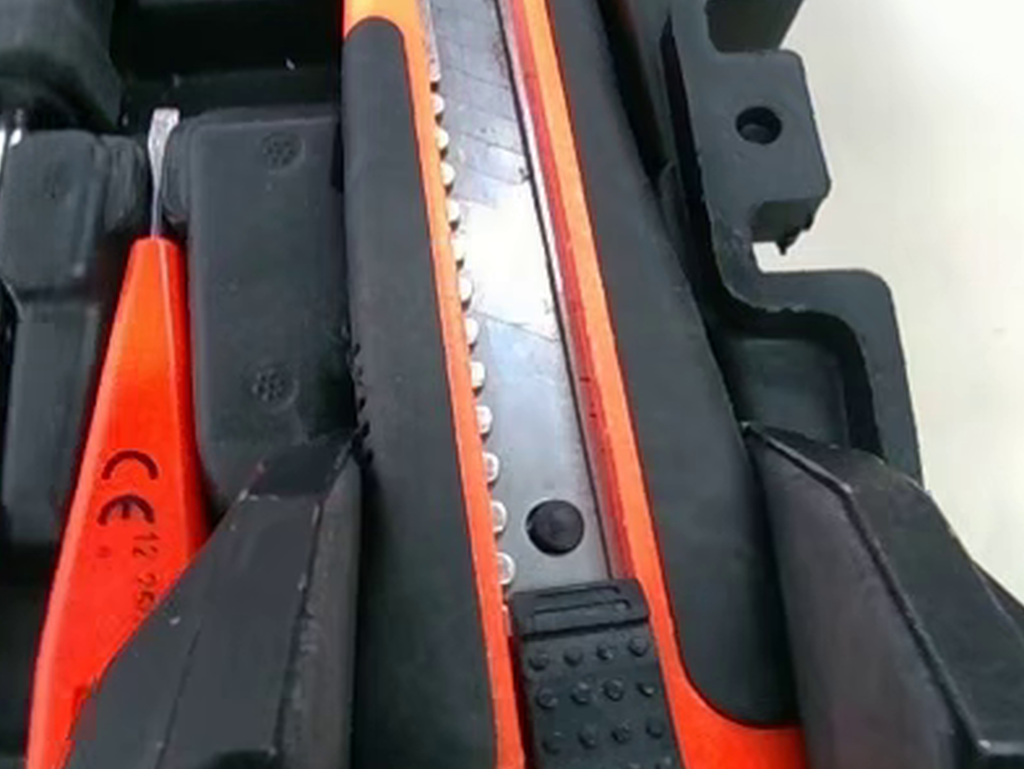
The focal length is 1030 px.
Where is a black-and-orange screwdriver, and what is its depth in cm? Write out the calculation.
Position in the image: (139, 525)
Edges: (80, 481), (202, 507)
Apparent size = sqrt((202 - 80)^2 + (507 - 481)^2) = 125 px
True size ≈ 1.3 cm
Distance = focal length * true size / apparent size = 1030 * 1.3 / 125 = 10.7 cm
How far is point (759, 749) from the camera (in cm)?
8.8
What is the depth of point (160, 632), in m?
0.07
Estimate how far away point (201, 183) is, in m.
0.12
